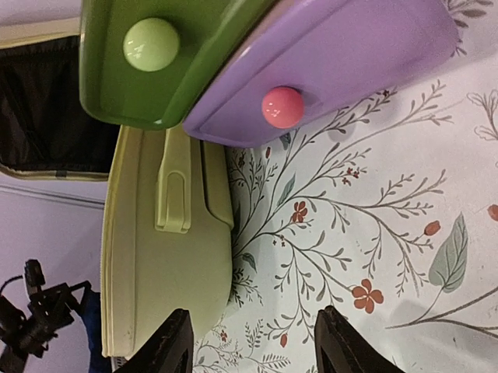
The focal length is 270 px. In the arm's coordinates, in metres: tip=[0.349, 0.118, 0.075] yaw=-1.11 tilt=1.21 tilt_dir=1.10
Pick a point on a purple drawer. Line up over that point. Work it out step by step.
Purple drawer: pixel (338, 50)
Going straight down, the gripper lands at: (356, 305)
Gap right in the picture ≈ 0.050 m (measured in the arm's xy plane; from this camera angle, the point appears left of the landing spot)
Gap up in the picture ≈ 0.107 m
Picture right, in the arm's axes = (cos(yaw), sin(yaw)) = (cos(-1.11), sin(-1.11)) = (0.445, -0.896)
Picture up, in the arm's axes = (-sin(yaw), cos(yaw)) = (0.896, 0.445)
Move = gap right × picture right + gap up × picture up = 0.050 × (0.445, -0.896) + 0.107 × (0.896, 0.445) = (0.118, 0.003) m
Goal = tip + move = (0.349, 0.118) + (0.118, 0.003) = (0.467, 0.121) m
Distance to move = √(0.118² + 0.003²) = 0.118 m
Lined up before the move (within 0.02 m)? 0.118 ≥ 0.02, so no
